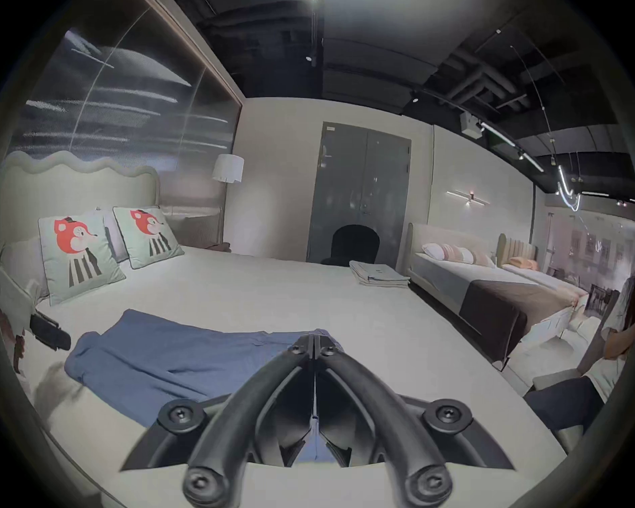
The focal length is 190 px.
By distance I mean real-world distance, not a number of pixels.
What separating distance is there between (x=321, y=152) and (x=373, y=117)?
1074 millimetres

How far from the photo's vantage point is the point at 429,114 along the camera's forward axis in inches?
95.87

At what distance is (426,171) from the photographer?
2.629m

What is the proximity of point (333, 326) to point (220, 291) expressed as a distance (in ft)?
1.489

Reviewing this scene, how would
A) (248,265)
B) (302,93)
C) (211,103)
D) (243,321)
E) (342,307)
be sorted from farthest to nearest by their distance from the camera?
1. (302,93)
2. (211,103)
3. (248,265)
4. (342,307)
5. (243,321)

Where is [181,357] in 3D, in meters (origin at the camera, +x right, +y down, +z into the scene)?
(-0.300, 0.228, 0.310)

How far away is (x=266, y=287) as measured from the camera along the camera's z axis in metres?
0.792

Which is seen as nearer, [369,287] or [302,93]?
[369,287]

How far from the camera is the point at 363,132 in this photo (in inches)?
99.58

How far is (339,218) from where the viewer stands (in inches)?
110.72

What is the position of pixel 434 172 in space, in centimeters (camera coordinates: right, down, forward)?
(194.9, -136.1, 261.4)

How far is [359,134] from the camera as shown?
8.325ft

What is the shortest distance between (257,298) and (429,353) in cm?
60.4

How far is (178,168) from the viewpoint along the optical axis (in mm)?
1517

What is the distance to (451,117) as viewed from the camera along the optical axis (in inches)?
94.72

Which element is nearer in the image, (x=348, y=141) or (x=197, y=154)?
(x=197, y=154)

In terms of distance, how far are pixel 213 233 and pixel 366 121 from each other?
289.0 centimetres

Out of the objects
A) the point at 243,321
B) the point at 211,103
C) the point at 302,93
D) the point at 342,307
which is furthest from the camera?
the point at 302,93

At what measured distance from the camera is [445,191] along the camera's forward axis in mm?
2668

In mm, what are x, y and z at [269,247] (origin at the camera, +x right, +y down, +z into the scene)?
(-728, -95, 2866)

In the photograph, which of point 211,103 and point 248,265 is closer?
point 248,265

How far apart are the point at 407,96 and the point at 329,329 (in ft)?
10.169

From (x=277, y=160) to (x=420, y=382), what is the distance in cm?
296.1
